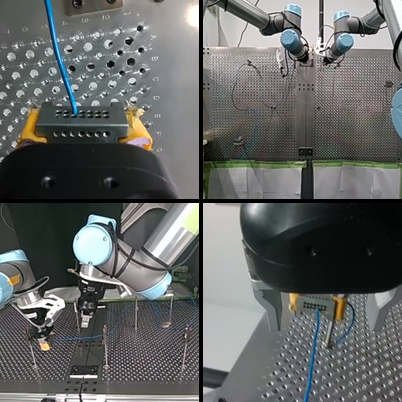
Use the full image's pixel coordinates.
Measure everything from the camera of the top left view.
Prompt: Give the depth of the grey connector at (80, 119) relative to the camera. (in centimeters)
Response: 11.9

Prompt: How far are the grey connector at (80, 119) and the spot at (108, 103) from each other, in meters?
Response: 0.148

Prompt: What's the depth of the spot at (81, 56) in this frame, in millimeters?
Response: 250

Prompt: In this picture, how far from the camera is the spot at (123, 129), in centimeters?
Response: 11.7

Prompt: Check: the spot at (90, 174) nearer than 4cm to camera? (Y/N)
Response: N

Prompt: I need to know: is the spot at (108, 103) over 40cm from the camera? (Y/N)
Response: N

